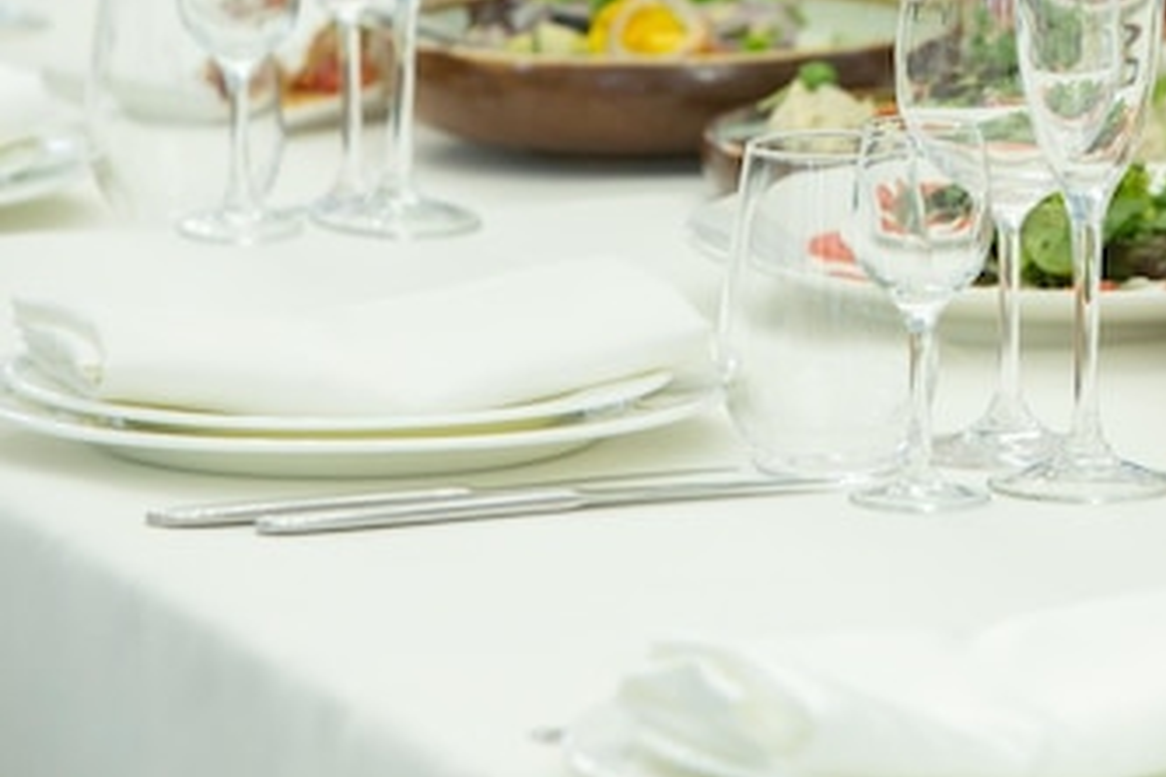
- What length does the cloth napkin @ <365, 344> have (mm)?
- Approximately 239 millimetres
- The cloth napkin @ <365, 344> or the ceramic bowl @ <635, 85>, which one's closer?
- The cloth napkin
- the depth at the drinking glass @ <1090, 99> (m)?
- Approximately 2.037 metres
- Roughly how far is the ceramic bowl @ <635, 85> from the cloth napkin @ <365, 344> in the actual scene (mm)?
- Approximately 461 millimetres
